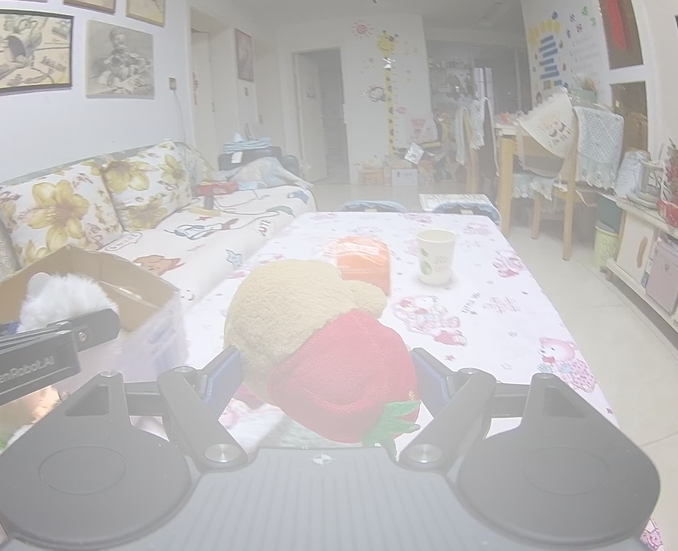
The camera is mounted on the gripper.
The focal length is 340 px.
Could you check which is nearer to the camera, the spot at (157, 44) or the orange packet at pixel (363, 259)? The orange packet at pixel (363, 259) is closer to the camera.
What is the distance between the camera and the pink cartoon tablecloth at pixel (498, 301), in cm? Its depth is about 47.7 cm.
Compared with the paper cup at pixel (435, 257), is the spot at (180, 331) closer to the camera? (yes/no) Yes.
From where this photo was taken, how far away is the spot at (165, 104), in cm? It's roughly 174.9 cm from the lens.
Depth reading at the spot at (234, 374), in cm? Somewhere near 11.7 cm.
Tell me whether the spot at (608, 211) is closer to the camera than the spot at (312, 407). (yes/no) No.
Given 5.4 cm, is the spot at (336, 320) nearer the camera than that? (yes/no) No.
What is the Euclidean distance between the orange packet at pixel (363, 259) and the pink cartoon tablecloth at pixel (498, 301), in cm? Somewhere around 21.3 cm.
